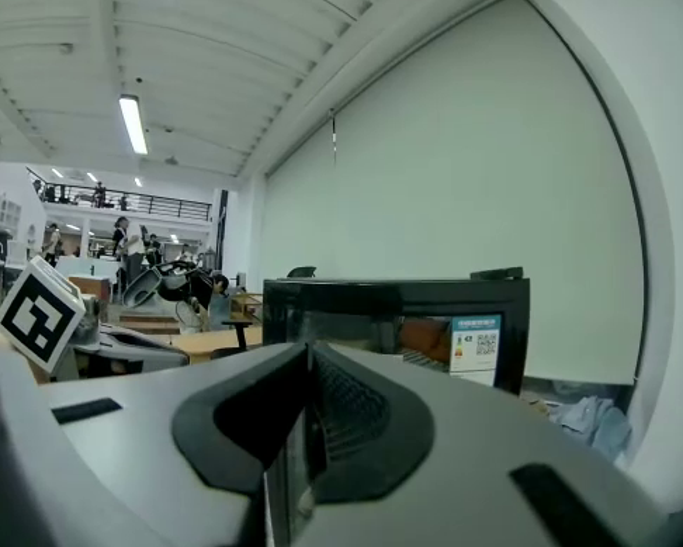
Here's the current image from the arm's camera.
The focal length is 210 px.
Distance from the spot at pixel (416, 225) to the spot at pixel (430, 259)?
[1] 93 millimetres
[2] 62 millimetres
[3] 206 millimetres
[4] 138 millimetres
3
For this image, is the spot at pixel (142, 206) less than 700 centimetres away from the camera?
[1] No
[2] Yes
2
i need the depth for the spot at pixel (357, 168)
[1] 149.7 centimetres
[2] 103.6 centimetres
1
